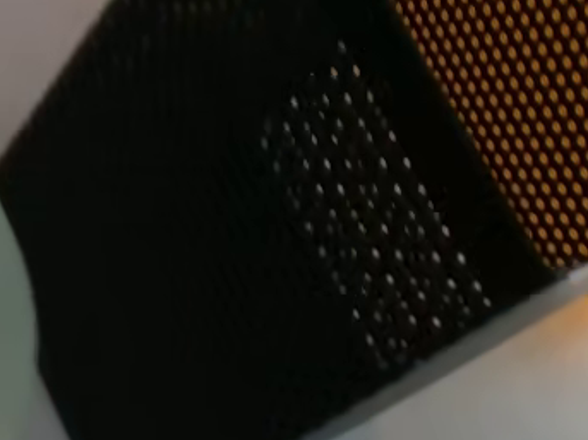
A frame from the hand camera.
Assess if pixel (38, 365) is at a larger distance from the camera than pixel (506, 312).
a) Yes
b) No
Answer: a)
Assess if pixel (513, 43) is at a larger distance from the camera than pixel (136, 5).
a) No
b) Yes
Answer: b)
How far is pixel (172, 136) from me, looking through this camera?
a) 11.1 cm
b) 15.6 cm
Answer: b)
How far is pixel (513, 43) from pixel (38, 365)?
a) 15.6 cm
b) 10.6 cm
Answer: b)
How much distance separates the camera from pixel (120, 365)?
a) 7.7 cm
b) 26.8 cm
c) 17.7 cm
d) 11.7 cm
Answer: c)
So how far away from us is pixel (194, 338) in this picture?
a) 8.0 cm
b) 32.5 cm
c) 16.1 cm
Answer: c)
